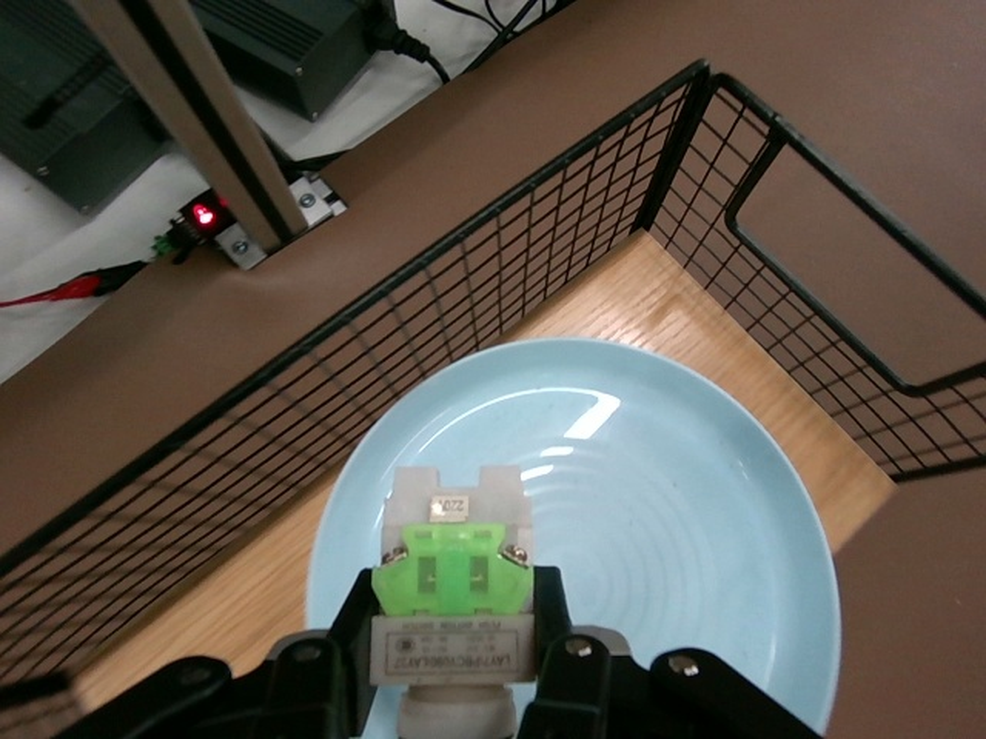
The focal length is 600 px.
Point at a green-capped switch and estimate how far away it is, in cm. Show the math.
Location: (450, 570)
Endpoints: (376, 569), (532, 569)
Span in the image = 532 − 376 = 156 px
Physical span ≈ 3.7 cm
Distance from the camera = focal length × physical span / span in the image = 600 × 3.7 / 156 = 14.2 cm
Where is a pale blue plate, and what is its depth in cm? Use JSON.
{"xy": [675, 519], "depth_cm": 23.1}
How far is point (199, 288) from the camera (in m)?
0.423
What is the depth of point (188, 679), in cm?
10.6
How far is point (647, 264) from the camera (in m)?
0.266
